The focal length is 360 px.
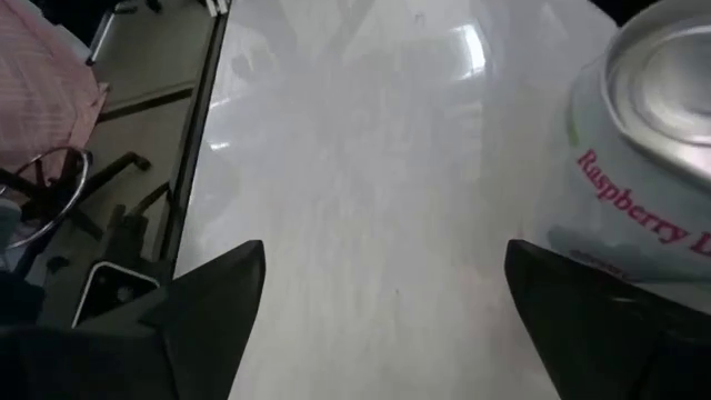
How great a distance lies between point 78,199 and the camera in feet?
4.994

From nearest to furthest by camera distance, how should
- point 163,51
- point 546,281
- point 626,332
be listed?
point 626,332
point 546,281
point 163,51

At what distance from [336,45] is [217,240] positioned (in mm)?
179

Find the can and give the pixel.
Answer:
[643, 167]

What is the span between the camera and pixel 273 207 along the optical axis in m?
0.232

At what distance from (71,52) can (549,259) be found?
2.682 m

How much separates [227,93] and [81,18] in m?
2.844

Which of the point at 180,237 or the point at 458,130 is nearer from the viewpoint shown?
the point at 458,130

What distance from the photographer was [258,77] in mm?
301

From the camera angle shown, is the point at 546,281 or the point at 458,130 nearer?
the point at 546,281

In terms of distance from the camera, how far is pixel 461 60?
24.6 cm

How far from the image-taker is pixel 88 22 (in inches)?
93.51

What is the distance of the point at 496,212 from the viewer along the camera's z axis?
0.189m

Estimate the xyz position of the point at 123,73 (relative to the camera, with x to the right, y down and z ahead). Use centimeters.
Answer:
(-135.2, -73.6, 209.0)

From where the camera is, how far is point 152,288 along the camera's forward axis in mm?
214

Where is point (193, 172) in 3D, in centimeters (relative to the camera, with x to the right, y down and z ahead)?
(-12.1, -2.0, 26.9)

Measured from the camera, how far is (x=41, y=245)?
1.510 meters

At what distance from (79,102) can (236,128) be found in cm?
229.5
